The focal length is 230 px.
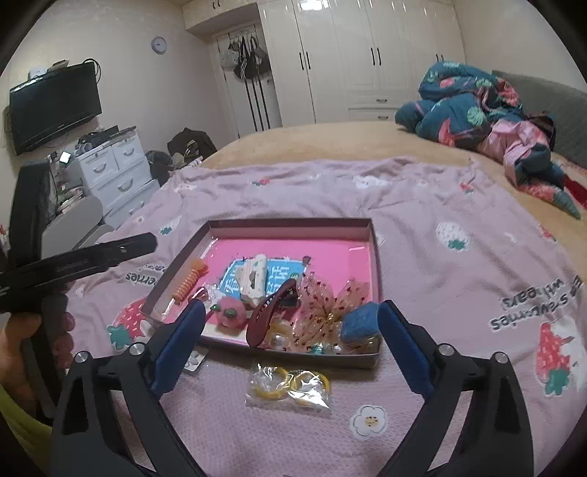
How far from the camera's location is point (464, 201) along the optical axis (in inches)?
14.69

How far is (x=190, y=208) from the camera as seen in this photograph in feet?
1.782

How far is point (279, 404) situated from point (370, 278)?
7.83 inches

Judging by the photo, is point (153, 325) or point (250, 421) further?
point (153, 325)

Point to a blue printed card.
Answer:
(279, 275)

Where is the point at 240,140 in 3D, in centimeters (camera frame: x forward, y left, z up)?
(137.6, 34.1, 67.2)

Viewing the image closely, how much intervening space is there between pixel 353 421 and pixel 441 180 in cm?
56.4

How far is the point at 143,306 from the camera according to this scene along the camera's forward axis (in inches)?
10.18

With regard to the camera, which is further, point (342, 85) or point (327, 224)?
point (342, 85)

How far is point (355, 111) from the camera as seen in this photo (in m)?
2.185

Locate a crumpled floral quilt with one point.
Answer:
(477, 110)

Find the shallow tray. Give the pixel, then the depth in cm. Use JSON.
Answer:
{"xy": [290, 222], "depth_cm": 38.3}

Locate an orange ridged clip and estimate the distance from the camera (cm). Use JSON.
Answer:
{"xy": [189, 283], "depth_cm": 32.2}

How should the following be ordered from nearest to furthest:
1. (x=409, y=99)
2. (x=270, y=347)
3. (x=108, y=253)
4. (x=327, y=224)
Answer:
(x=108, y=253) < (x=270, y=347) < (x=327, y=224) < (x=409, y=99)

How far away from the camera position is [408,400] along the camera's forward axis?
0.151 m

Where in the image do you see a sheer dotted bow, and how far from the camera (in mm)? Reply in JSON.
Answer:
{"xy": [323, 312], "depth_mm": 239}

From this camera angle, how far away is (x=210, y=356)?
22.5 centimetres

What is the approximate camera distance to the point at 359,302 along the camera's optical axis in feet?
0.749

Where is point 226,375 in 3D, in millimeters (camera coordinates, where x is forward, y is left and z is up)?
(205, 70, -145)

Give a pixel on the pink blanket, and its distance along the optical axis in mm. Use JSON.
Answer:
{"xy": [440, 257], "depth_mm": 279}

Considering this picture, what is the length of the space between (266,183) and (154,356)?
0.563 meters

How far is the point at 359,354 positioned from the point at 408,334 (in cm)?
11.6

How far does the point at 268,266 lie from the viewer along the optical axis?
0.340 m
